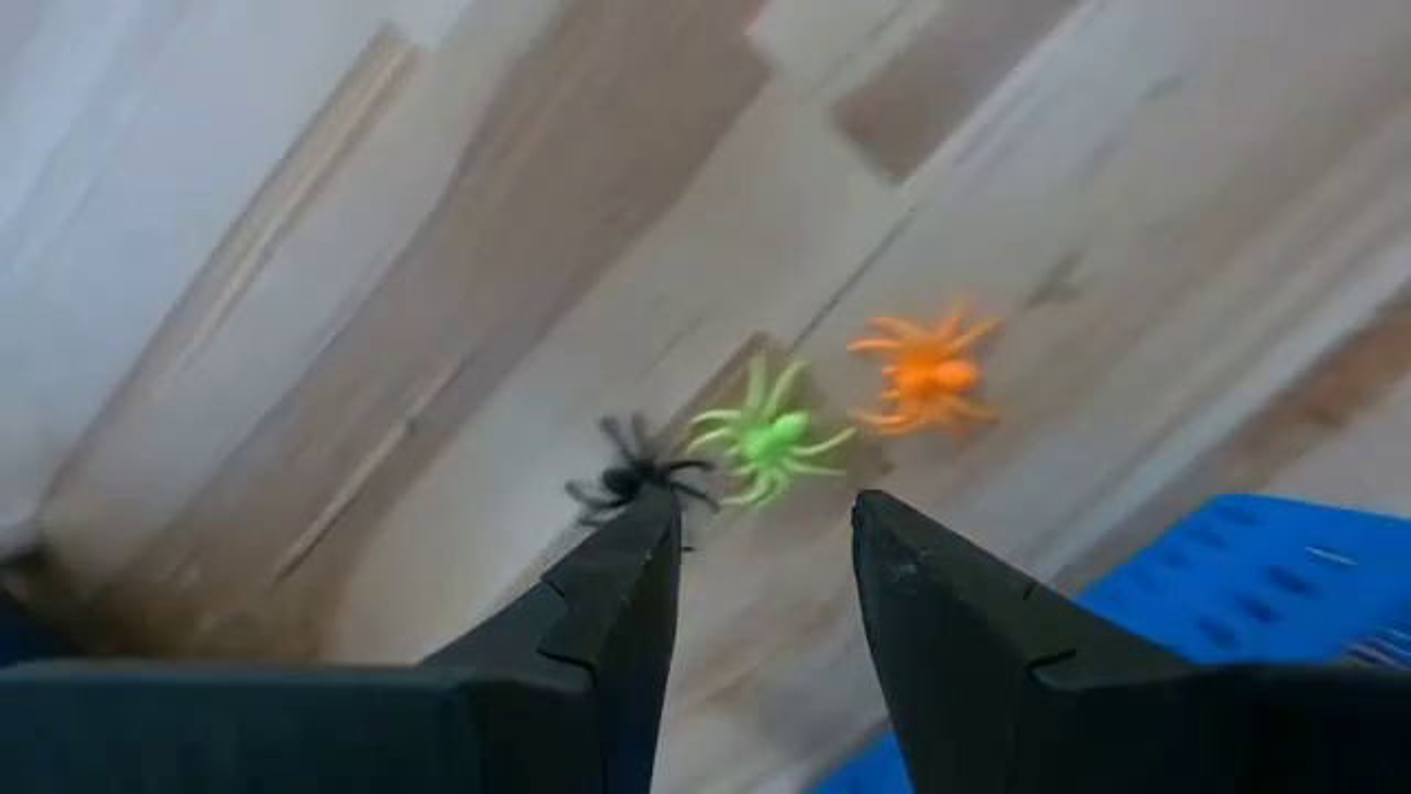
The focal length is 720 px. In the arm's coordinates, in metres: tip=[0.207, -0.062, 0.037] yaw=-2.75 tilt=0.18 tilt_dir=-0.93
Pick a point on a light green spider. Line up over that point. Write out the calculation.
Light green spider: at (761, 431)
Going straight down, the gripper lands at: (767, 451)
Gap right in the picture ≈ -0.002 m
Gap up in the picture ≈ 0.004 m
Picture right, in the arm's axes = (cos(yaw), sin(yaw)) = (cos(-2.75), sin(-2.75)) = (-0.924, -0.382)
Picture up, in the arm's axes = (-sin(yaw), cos(yaw)) = (0.382, -0.924)
Move = gap right · picture right + gap up · picture up = -0.002 · (-0.924, -0.382) + 0.004 · (0.382, -0.924) = (0.003, -0.003) m
New position = tip + move = (0.207, -0.062) + (0.003, -0.003) = (0.210, -0.065) m
Distance to move = √(0.003² + (-0.003)²) = 0.004 m
Already lined up (within 0.02 m)? 0.004 < 0.02, so yes
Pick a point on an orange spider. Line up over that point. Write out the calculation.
Orange spider: at (933, 373)
Going straight down, the gripper lands at: (767, 451)
Gap right in the picture ≈ 0.035 m
Gap up in the picture ≈ 0.017 m
Picture right, in the arm's axes = (cos(yaw), sin(yaw)) = (cos(-2.75), sin(-2.75)) = (-0.924, -0.382)
Picture up, in the arm's axes = (-sin(yaw), cos(yaw)) = (0.382, -0.924)
Move = gap right · picture right + gap up · picture up = 0.035 · (-0.924, -0.382) + 0.017 · (0.382, -0.924) = (-0.026, -0.029) m
New position = tip + move = (0.207, -0.062) + (-0.026, -0.029) = (0.181, -0.091) m
Distance to move = √((-0.026)² + (-0.029)²) = 0.039 m
Already lined up (within 0.02 m)? 0.039 ≥ 0.02, so no
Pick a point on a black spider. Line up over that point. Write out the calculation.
Black spider: at (640, 470)
Going straight down, the gripper lands at: (767, 451)
Gap right in the picture ≈ -0.028 m
Gap up in the picture ≈ -0.006 m
Picture right, in the arm's axes = (cos(yaw), sin(yaw)) = (cos(-2.75), sin(-2.75)) = (-0.924, -0.382)
Picture up, in the arm's axes = (-sin(yaw), cos(yaw)) = (0.382, -0.924)
Move = gap right · picture right + gap up · picture up = -0.028 · (-0.924, -0.382) + (-0.006) · (0.382, -0.924) = (0.024, 0.016) m
New position = tip + move = (0.207, -0.062) + (0.024, 0.016) = (0.231, -0.046) m
Distance to move = √(0.024² + 0.016²) = 0.029 m
Already lined up (within 0.02 m)? 0.029 ≥ 0.02, so no
